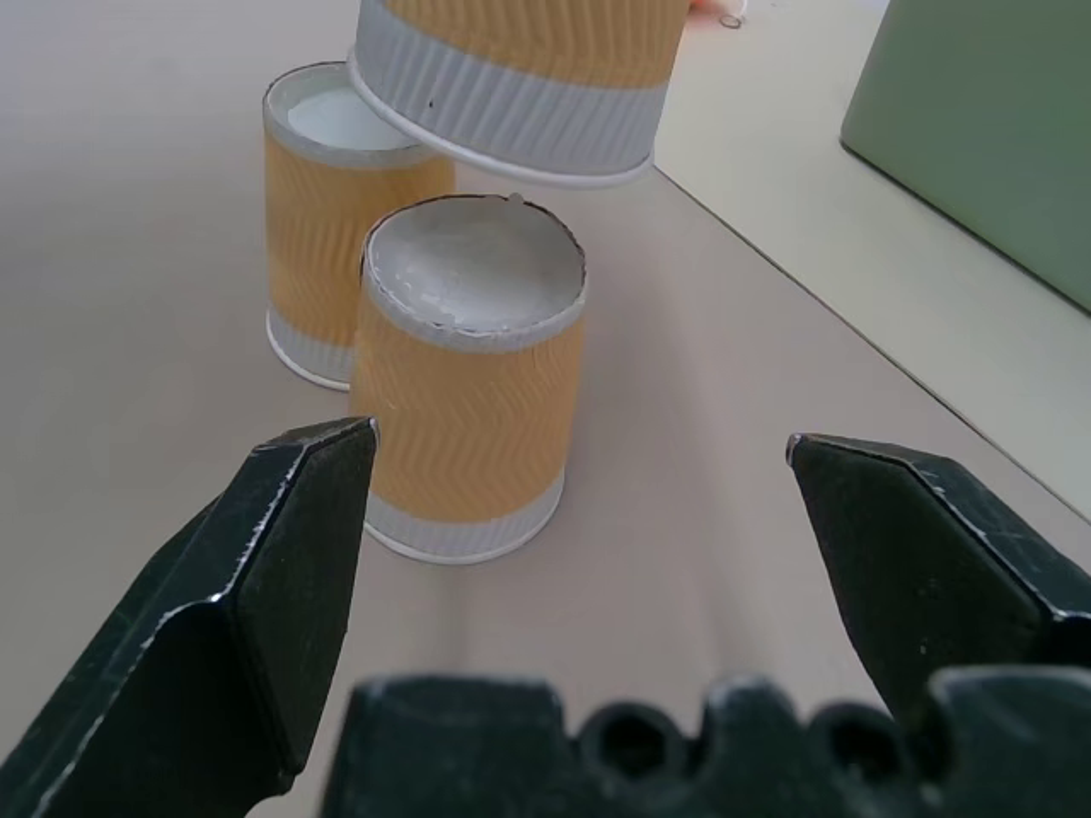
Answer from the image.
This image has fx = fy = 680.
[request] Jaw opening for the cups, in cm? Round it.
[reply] ~6 centimeters.
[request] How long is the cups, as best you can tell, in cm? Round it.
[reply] ~10 centimeters.
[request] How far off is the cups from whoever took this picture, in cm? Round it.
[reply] ~16 centimeters.
